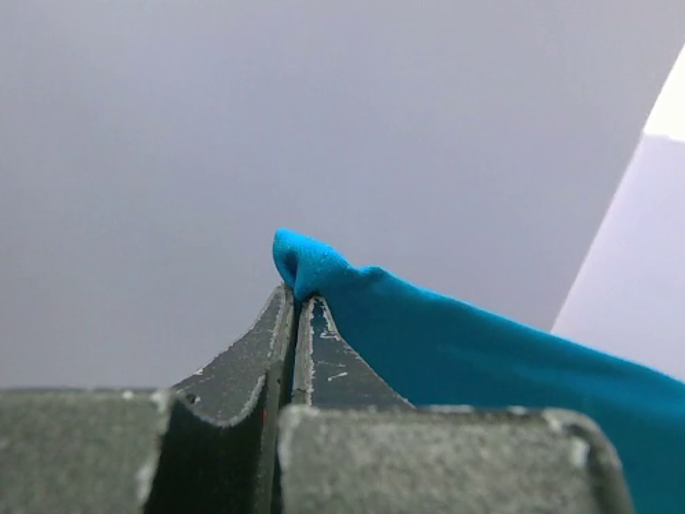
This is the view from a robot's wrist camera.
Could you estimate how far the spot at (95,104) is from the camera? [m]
0.638 m
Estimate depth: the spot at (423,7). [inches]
29.6 in
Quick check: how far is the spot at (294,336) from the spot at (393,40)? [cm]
72.0 cm
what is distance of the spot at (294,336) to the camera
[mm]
113 mm
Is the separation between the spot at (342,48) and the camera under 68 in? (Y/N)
Y
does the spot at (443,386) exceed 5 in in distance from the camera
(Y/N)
Y
